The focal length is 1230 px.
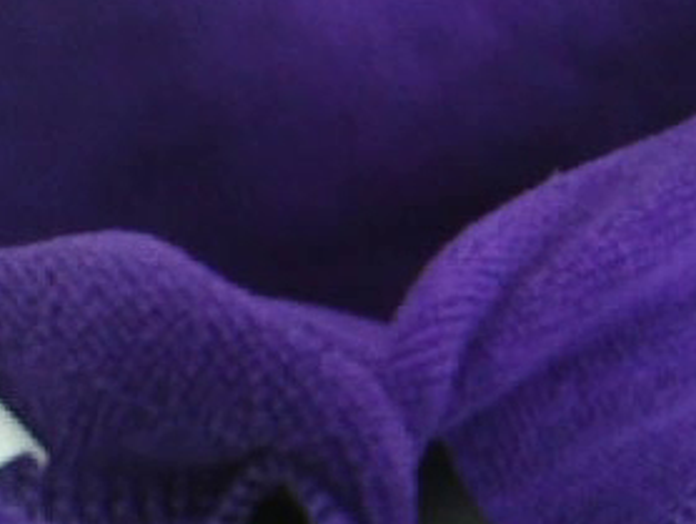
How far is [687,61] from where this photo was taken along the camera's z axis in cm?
22.2

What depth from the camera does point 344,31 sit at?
0.211 m

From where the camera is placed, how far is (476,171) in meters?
0.214

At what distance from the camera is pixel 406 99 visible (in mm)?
212

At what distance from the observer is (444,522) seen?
10.0 centimetres

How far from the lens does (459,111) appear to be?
21.4 cm

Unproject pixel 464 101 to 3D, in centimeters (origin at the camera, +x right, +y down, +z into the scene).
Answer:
(2.0, -2.8, 21.4)

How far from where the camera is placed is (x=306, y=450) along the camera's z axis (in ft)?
0.341

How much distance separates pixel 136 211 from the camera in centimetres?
20.2

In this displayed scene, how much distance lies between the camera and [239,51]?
0.681 feet
